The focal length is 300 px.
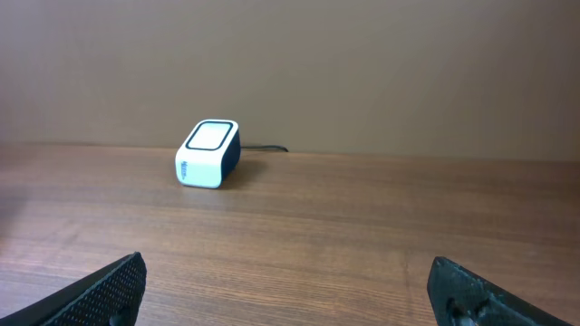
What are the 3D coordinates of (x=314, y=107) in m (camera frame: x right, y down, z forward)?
(0.055, -0.110, 0.591)

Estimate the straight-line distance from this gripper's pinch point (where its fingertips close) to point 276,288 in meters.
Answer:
0.242

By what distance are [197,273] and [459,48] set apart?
1.766ft

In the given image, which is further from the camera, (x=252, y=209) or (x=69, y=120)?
(x=69, y=120)

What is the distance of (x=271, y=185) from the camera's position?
515mm

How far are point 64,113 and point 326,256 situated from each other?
725 millimetres

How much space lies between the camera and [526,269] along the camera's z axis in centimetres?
32.2

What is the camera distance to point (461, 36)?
490 millimetres

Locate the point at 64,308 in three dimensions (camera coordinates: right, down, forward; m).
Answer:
(-0.047, 0.031, 0.062)

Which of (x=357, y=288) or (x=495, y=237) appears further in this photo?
(x=495, y=237)

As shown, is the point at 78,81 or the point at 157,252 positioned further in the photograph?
the point at 78,81

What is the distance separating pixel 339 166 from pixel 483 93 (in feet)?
0.943

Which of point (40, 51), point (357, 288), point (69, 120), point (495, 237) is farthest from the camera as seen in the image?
point (69, 120)

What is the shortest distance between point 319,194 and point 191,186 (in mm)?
227

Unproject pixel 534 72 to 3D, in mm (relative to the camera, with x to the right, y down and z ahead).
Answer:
(420, -151, 495)

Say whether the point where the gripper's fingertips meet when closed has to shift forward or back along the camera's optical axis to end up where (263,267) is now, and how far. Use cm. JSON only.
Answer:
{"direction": "forward", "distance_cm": 24.8}

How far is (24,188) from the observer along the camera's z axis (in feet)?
1.791

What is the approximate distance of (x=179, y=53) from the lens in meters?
0.590

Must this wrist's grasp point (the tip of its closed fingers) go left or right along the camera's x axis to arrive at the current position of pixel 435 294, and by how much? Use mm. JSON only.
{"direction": "right", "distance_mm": 46}

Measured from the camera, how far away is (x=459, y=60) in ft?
1.663

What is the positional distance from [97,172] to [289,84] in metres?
0.427

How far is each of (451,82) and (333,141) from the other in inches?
9.46

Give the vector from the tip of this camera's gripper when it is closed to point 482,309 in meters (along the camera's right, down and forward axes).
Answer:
(0.047, 0.000, -0.025)

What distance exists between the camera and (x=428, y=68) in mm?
521

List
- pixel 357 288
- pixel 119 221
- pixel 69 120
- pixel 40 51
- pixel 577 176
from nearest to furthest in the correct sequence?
pixel 357 288
pixel 119 221
pixel 577 176
pixel 40 51
pixel 69 120

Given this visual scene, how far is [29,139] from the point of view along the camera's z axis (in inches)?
30.15

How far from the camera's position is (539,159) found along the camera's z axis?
558 mm
